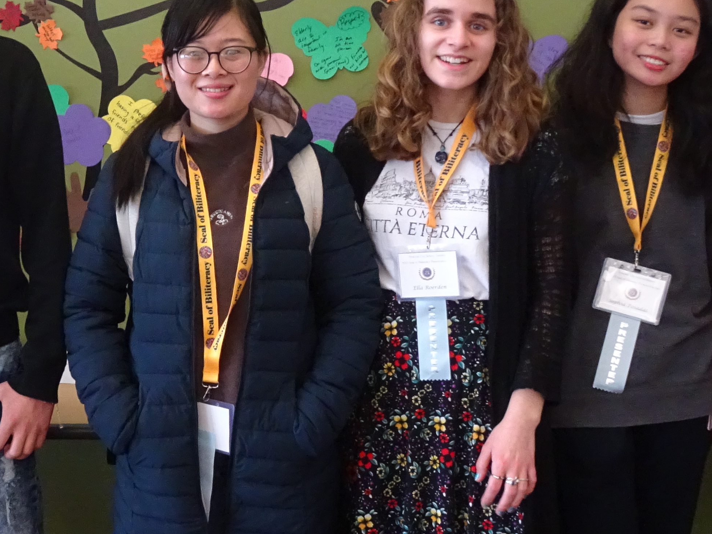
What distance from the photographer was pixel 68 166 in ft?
8.28

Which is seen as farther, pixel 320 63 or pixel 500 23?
pixel 320 63

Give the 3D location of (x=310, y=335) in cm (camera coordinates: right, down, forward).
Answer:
(-9, 12, 174)

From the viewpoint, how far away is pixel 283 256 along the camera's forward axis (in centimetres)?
166

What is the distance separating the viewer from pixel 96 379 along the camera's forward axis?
168 cm

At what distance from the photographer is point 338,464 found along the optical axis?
1.83m

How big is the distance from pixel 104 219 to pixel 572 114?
0.92 meters

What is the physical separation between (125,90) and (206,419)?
1151 mm

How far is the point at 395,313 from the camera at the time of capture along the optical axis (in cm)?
180

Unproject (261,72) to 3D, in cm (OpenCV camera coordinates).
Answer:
(-18, -36, 173)

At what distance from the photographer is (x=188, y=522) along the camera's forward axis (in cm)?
168

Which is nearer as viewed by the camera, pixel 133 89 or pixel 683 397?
pixel 683 397

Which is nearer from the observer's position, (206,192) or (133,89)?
(206,192)

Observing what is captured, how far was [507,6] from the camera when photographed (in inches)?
68.8

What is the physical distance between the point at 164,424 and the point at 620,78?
1090mm

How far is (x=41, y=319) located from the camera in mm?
1741

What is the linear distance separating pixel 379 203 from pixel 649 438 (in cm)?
70

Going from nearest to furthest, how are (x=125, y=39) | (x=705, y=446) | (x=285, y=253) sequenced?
(x=285, y=253) < (x=705, y=446) < (x=125, y=39)

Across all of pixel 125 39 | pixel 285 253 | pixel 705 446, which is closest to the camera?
pixel 285 253

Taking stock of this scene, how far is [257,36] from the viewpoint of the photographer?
1.65 m

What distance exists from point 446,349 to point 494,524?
33cm

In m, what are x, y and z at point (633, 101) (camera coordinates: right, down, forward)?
(0.54, -0.33, 1.91)

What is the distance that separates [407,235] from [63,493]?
146cm
